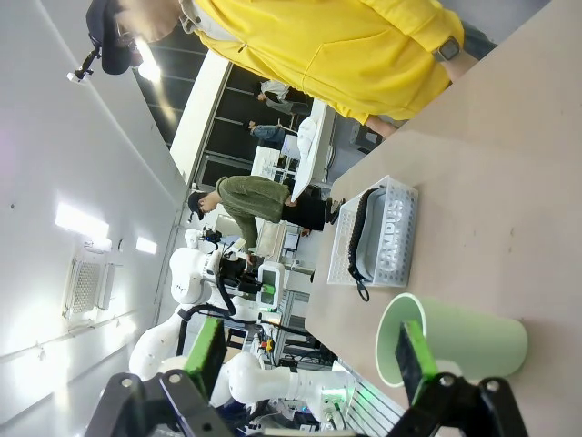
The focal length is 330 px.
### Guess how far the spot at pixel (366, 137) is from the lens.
approx. 2.9 metres

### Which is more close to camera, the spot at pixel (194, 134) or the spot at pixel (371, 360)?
the spot at pixel (371, 360)

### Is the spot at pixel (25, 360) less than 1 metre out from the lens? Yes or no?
no

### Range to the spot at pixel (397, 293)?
approx. 0.6 metres

